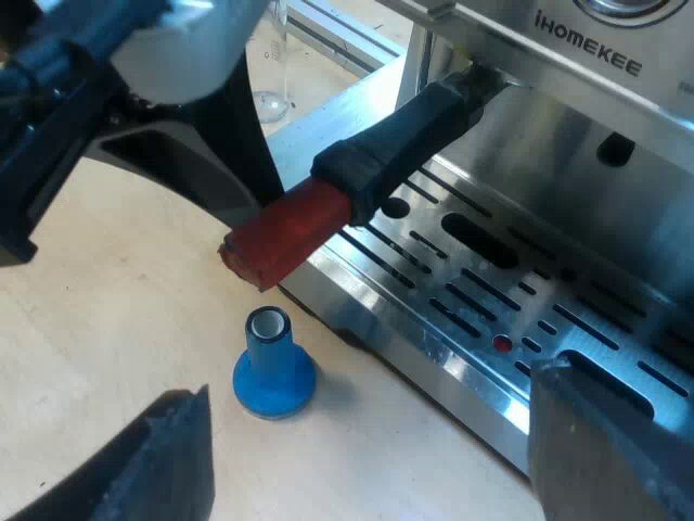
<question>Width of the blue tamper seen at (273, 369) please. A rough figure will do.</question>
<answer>About 2 in</answer>
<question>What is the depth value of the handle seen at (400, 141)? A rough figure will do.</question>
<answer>About 10 in</answer>
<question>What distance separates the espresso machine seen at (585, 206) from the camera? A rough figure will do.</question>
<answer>About 16 in</answer>
